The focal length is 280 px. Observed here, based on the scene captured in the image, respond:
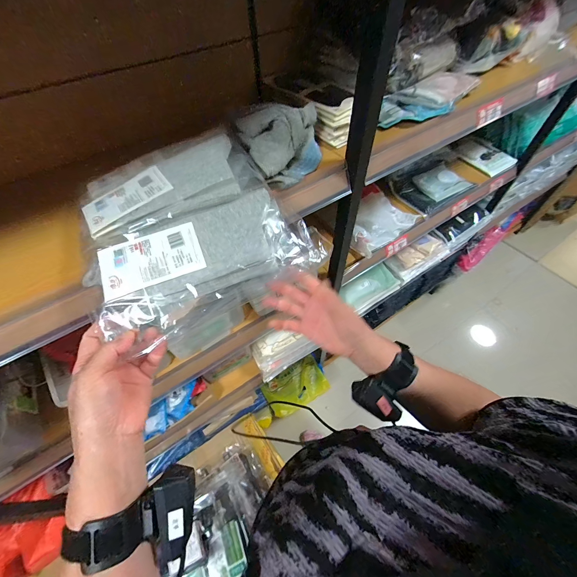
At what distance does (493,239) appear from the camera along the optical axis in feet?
5.36

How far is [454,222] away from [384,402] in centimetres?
116.8

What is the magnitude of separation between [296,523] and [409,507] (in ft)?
0.32

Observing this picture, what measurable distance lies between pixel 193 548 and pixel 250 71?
3.392 feet

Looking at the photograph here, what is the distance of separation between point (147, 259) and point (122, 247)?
34 mm

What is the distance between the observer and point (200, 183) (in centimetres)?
36.3

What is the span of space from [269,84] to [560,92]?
1189 mm

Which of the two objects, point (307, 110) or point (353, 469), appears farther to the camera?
point (307, 110)

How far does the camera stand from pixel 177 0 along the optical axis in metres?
0.52

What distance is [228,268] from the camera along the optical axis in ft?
1.05

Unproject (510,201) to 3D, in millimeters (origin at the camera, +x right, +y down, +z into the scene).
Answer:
(1206, -476, 1493)

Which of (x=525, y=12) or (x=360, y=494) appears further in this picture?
(x=525, y=12)

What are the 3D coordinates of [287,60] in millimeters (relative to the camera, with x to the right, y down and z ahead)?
(-3, -452, 552)

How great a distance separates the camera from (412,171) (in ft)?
3.19

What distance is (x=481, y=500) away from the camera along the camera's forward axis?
0.18 meters

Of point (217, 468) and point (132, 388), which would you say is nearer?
point (132, 388)

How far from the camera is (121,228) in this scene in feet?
1.11

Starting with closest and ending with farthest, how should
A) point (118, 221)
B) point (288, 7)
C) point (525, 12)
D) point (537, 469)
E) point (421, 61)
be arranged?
point (537, 469) < point (118, 221) < point (288, 7) < point (421, 61) < point (525, 12)

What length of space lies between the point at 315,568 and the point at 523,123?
60.63 inches

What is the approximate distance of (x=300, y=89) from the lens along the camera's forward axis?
57.0 cm

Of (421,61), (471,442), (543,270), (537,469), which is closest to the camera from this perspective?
(537,469)

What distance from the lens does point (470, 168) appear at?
108.9cm

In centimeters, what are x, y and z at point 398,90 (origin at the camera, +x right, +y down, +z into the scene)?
(23.8, -42.8, 59.7)
